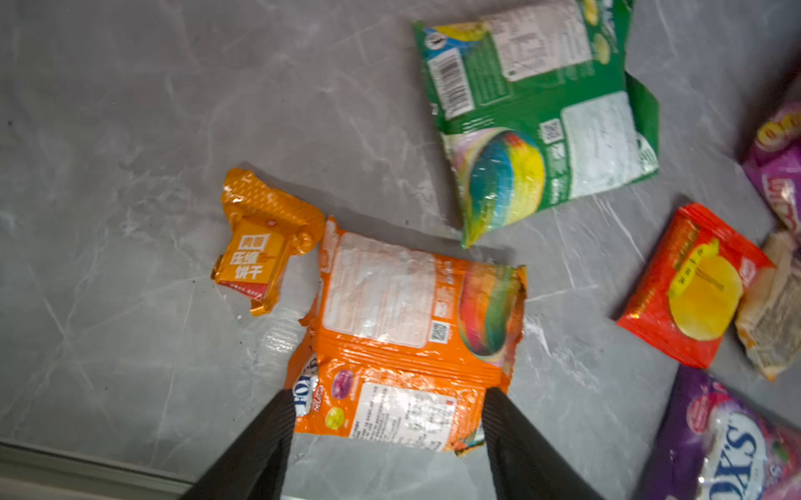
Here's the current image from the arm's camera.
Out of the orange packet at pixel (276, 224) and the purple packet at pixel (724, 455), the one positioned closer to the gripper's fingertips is the orange packet.
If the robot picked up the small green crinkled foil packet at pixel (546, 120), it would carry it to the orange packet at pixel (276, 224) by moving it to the left in the frame.
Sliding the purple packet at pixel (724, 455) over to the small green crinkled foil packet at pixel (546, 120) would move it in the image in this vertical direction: up.
